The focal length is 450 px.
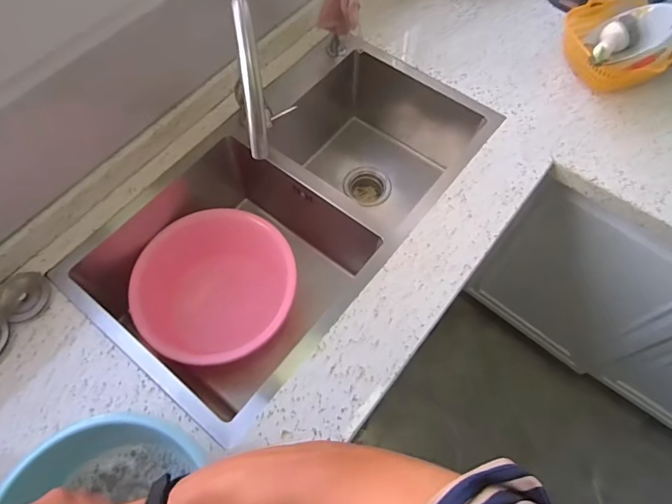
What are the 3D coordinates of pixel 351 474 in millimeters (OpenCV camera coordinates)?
(10, 146, 294)

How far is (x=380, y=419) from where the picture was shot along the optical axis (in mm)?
1433

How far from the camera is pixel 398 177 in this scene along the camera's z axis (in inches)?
45.02

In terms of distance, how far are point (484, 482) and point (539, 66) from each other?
3.070ft

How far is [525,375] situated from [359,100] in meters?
1.023

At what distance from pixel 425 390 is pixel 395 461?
46.31 inches

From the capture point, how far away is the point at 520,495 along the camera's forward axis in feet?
0.826

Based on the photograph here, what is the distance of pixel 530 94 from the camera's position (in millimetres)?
918

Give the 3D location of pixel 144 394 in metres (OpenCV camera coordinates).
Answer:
(-0.280, 0.208, 0.650)

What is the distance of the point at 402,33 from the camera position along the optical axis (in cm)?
99.5

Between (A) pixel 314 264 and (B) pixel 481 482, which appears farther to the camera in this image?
(A) pixel 314 264

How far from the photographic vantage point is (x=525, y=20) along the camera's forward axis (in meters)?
1.019

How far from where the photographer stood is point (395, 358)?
680 millimetres

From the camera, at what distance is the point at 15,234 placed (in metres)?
0.715

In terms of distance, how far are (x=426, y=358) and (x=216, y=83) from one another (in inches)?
39.27

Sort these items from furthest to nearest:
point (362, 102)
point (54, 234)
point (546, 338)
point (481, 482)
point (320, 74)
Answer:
point (546, 338)
point (362, 102)
point (320, 74)
point (54, 234)
point (481, 482)

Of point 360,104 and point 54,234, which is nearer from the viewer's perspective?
point 54,234

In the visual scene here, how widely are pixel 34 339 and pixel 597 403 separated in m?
1.557

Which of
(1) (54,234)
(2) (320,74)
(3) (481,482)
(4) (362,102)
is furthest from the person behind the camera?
(4) (362,102)

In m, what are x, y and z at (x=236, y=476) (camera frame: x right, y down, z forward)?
(-0.071, 0.160, 0.318)

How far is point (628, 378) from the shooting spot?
4.232 feet

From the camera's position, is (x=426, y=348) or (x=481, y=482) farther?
(x=426, y=348)

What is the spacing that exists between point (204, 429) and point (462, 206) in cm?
55.3
